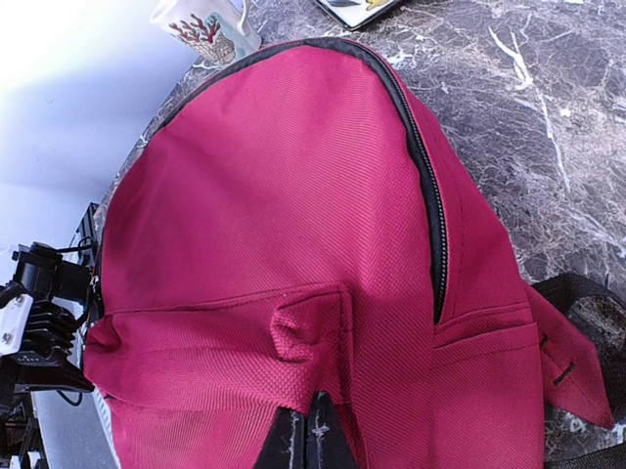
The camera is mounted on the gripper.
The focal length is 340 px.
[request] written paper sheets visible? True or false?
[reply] false
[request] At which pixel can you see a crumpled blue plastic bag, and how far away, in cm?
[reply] not found
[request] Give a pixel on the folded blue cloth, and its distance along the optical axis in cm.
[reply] no folded blue cloth visible
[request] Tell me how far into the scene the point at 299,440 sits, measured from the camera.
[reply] around 6.8 centimeters
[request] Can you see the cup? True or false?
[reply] true
